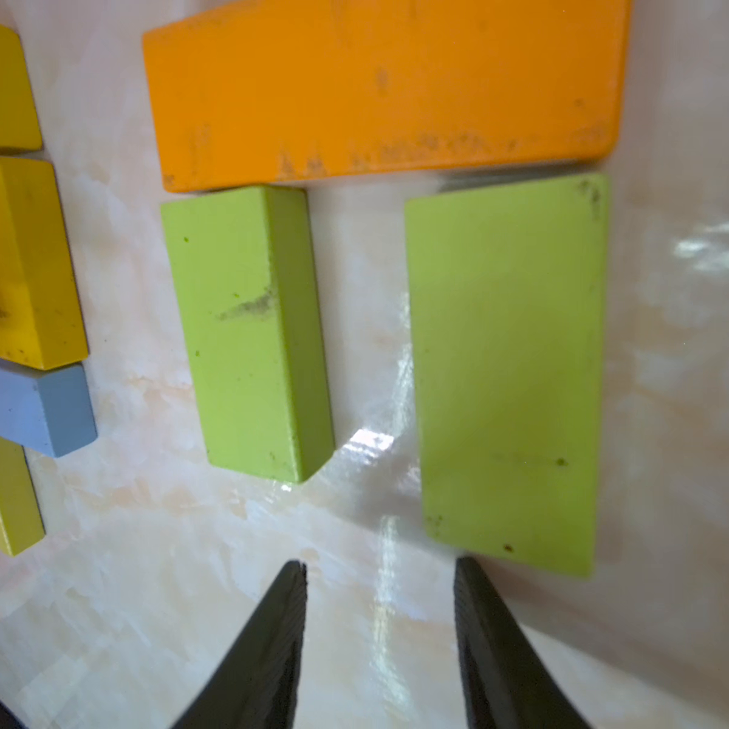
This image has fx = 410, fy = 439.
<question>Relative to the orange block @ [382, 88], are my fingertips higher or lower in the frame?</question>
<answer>Lower.</answer>
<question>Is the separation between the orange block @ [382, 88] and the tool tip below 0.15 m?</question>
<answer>Yes.</answer>
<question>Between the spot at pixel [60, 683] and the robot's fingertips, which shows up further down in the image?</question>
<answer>The spot at pixel [60, 683].</answer>
